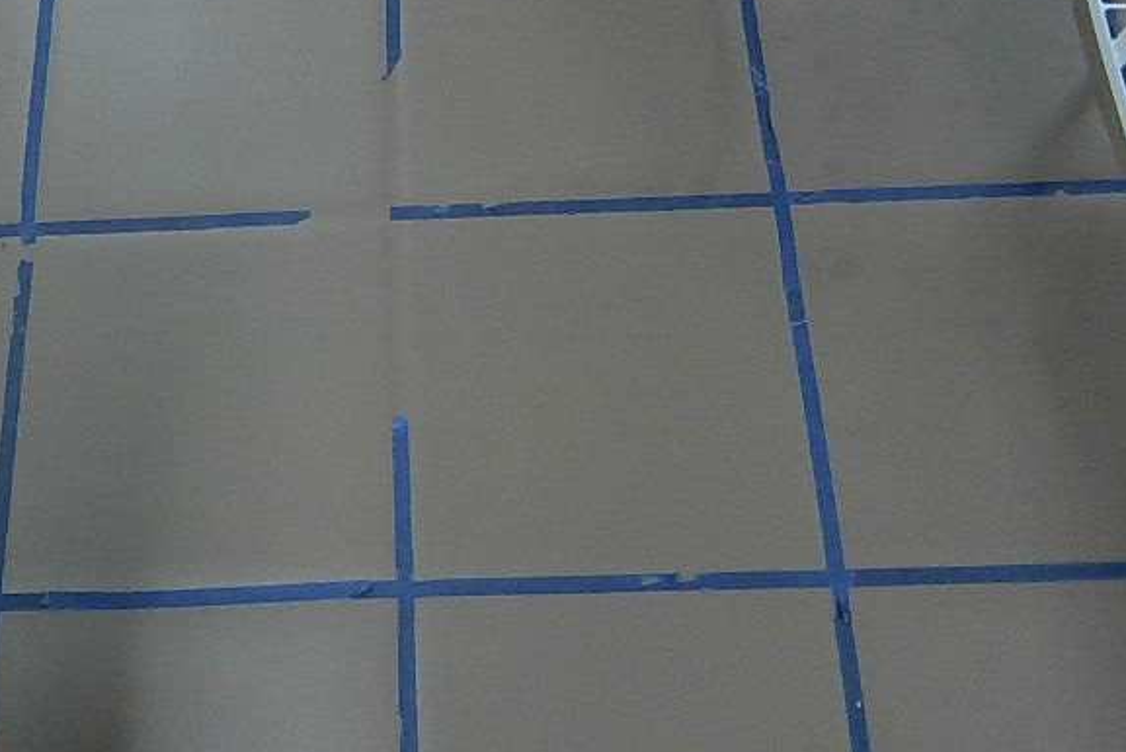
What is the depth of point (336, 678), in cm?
76.7
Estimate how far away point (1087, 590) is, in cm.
76.7
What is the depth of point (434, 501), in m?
0.80
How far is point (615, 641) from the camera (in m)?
0.77
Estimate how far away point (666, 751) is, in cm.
74.4
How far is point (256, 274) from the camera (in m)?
0.87
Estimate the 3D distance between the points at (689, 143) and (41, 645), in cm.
51.0
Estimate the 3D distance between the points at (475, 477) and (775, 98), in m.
0.33
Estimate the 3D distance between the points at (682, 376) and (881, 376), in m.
0.12
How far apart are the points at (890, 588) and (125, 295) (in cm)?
48.9
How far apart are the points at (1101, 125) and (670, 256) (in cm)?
29.5
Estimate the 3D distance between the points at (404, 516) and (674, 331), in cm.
20.2
